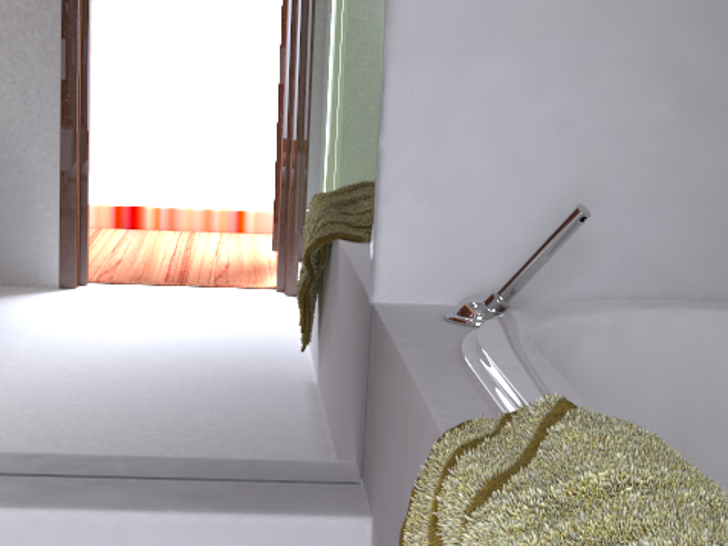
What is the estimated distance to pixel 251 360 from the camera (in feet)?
7.62

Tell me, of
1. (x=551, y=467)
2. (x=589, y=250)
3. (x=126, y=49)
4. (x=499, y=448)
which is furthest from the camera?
(x=589, y=250)

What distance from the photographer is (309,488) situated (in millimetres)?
2349

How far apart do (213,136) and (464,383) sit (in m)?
0.70

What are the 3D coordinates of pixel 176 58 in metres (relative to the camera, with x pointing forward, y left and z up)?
(2.22, 0.31, 0.35)

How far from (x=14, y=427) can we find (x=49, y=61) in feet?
2.05

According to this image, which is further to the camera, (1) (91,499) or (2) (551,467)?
(1) (91,499)

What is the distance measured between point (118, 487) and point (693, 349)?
3.25ft

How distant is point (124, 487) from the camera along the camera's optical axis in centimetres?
230

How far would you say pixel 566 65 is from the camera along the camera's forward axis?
231 centimetres

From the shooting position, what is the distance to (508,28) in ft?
7.52

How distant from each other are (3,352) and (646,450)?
130 cm

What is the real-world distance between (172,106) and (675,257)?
2.97ft

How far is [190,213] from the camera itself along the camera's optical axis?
89.4 inches

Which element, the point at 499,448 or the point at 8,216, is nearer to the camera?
the point at 499,448

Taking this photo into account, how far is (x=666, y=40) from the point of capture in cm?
232

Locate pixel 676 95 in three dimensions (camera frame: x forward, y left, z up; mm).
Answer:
(2336, -529, 300)

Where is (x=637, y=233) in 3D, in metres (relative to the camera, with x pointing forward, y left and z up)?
(2.37, -0.47, 0.07)

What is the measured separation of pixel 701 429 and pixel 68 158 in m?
1.13

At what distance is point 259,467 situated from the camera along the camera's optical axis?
92.7 inches

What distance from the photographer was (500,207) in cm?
234

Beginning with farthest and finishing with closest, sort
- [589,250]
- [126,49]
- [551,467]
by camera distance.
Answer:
[589,250] → [126,49] → [551,467]
